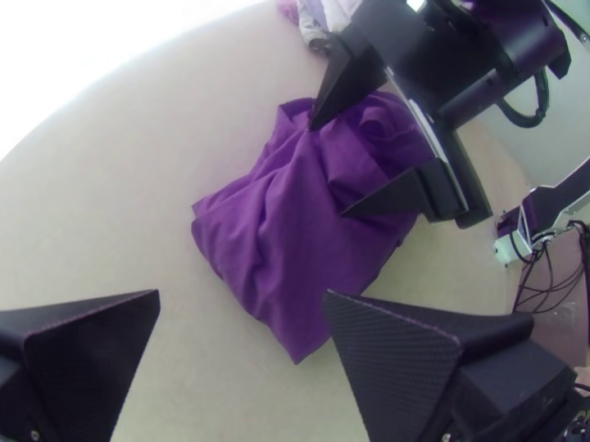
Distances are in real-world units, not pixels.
- How much is the distance from pixel (456, 199) to pixel (60, 19)?
- It's about 72.6 cm.
- how far apart pixel (391, 345) and pixel (384, 164)
- They're about 18.3 cm apart.
- What distance is pixel (384, 164) from the camera at?
- Close to 22.5 cm.
